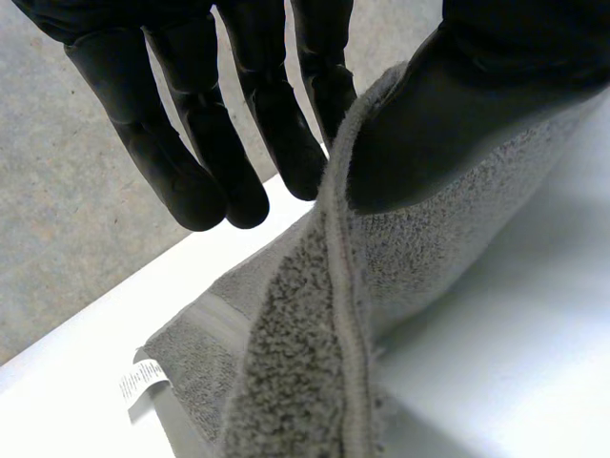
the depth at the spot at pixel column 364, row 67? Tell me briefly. The camera is 92.3 cm from the spot at pixel column 364, row 67.
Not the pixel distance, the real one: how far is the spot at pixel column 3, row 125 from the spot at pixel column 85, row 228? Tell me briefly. My estimate is 20.0 cm.
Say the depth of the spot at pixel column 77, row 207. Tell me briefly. I'd say 65.7 cm.
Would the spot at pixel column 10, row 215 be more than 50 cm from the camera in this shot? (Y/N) Y
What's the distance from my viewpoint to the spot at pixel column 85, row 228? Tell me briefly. Somewhere near 66.7 cm.
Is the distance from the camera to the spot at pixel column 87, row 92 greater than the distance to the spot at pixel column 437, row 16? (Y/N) N
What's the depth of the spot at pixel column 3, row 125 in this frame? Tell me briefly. I'd say 59.3 cm.
